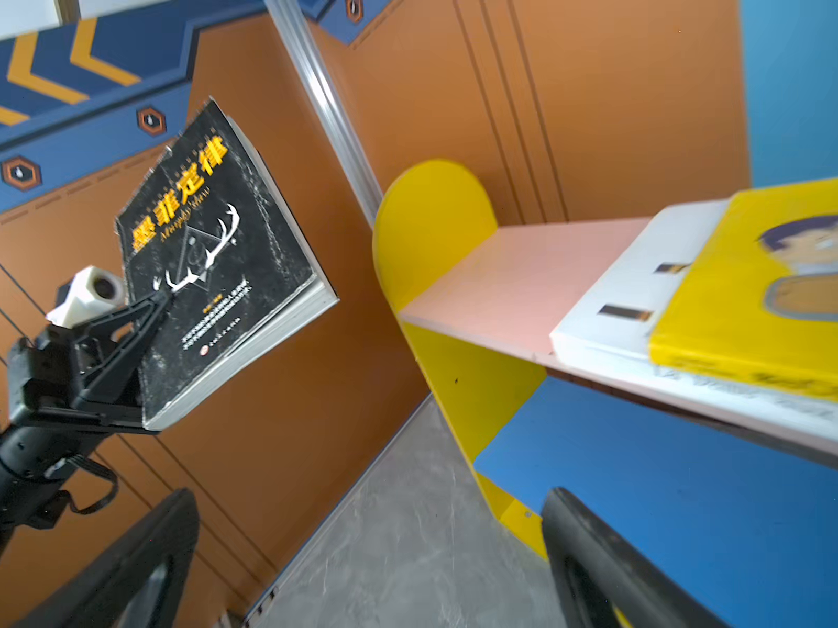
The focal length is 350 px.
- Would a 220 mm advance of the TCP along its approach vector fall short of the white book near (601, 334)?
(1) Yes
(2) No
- 2
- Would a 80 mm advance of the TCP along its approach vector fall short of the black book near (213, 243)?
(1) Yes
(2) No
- 1
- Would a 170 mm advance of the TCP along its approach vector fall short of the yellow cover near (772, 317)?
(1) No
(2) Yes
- 1
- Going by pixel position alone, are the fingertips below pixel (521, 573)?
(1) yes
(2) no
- 2
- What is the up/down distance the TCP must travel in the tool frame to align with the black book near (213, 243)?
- up 8 mm
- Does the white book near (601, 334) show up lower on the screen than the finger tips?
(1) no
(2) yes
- 1
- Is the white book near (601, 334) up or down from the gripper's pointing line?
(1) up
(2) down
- 2
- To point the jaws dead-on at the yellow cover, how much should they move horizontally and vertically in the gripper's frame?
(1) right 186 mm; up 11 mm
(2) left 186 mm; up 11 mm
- 1
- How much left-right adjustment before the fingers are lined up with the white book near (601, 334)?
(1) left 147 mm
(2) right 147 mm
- 2
